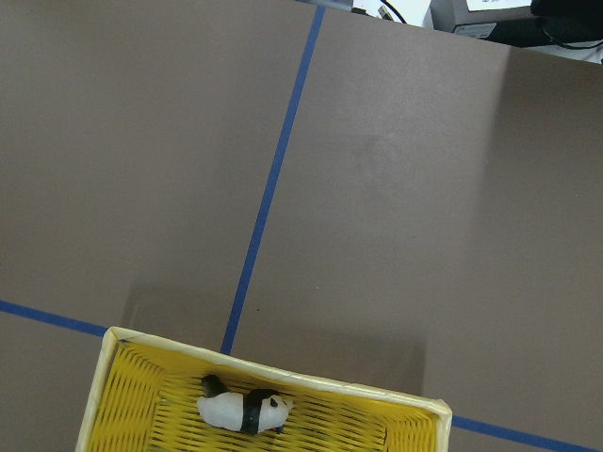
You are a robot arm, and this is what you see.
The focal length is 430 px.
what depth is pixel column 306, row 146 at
465 millimeters.
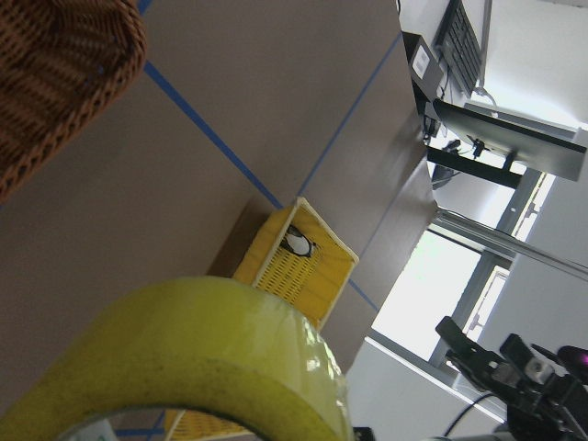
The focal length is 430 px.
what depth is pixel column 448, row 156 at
1188 millimeters.
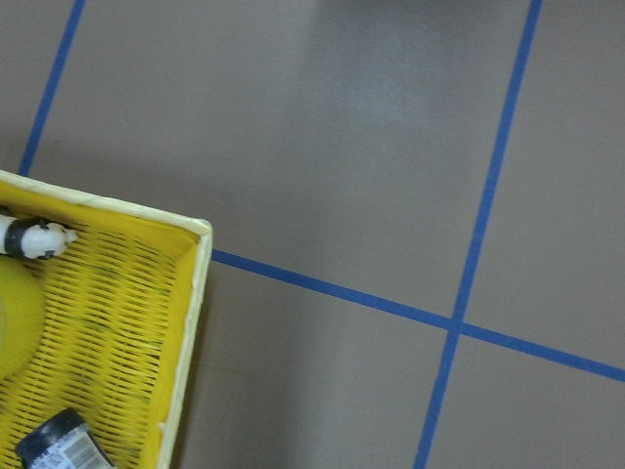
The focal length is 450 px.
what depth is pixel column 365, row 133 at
403 millimeters.
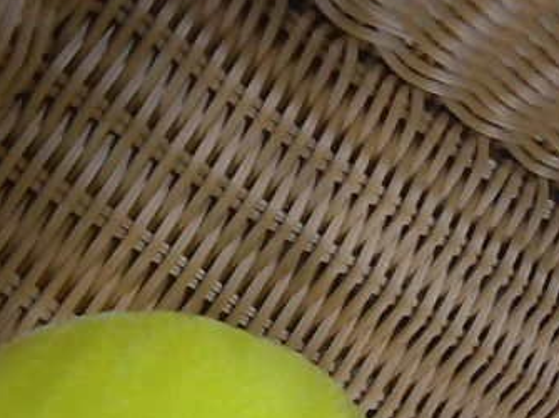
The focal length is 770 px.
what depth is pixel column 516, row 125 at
190 millimeters.
